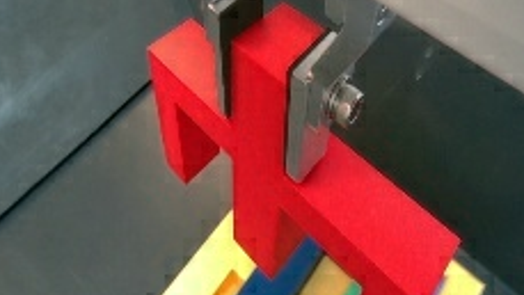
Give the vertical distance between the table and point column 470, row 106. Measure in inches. 4.7
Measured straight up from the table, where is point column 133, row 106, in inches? 0.0
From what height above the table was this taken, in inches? 14.8
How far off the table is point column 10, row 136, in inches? 1.7
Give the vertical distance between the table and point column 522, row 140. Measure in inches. 4.8
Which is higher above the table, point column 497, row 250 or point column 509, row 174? point column 509, row 174
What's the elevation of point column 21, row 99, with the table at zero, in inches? 2.2
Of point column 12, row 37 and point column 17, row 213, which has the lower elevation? point column 17, row 213
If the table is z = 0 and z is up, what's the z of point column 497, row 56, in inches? 13.1
